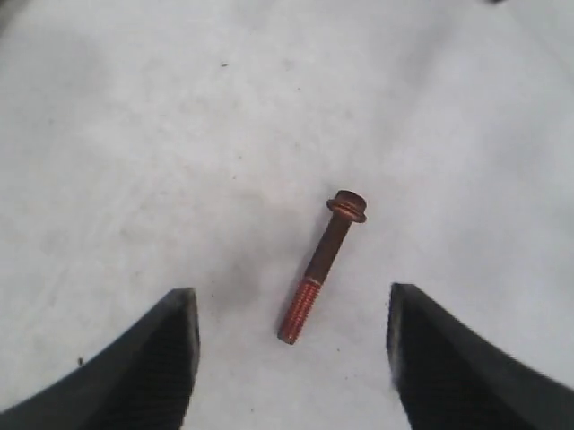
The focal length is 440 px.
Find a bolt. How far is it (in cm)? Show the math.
Position in the image: (327, 260)
Edges: (278, 329), (355, 194)
Size in the image = √((355 − 278)² + (329 − 194)²) = 155 px
True size ≈ 7.6 cm
Distance from the camera = focal length × true size / size in the image = 440 × 7.6 / 155 = 21.6 cm
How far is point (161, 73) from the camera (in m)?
0.23
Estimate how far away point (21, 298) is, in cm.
18.0
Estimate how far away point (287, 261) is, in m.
0.22
